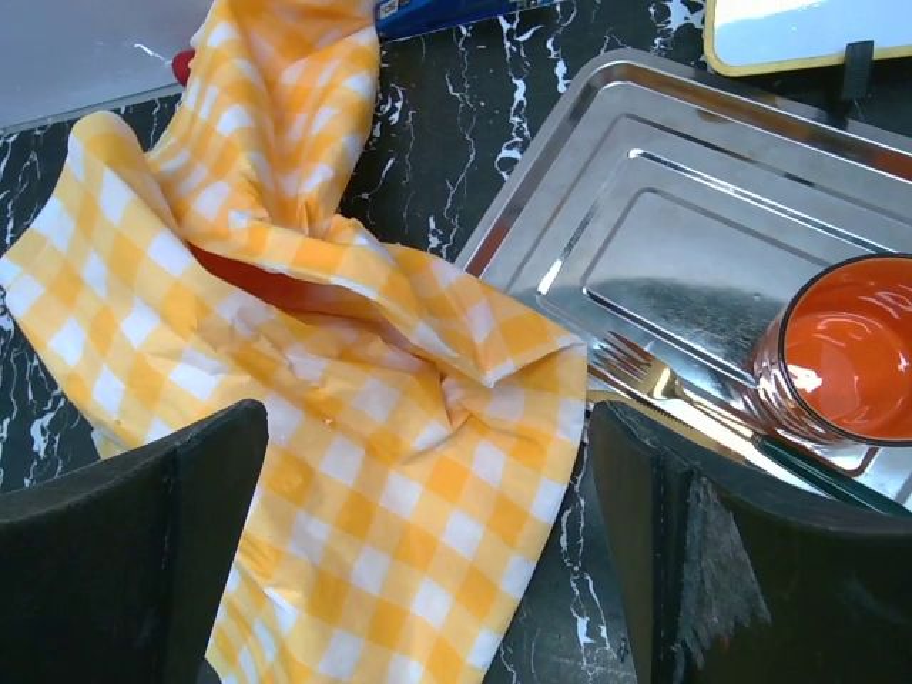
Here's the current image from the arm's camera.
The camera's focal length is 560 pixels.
How far am I from the orange cup seen at x=834, y=355, measured at the fingertips?
286mm

Which way is the rectangular steel tray seen at x=676, y=198 from the gripper, left or right?
right

Tell me whether the jaws would still fall short of the rectangular steel tray seen at x=676, y=198 once pushed 300mm along their axis. (Y/N)
N

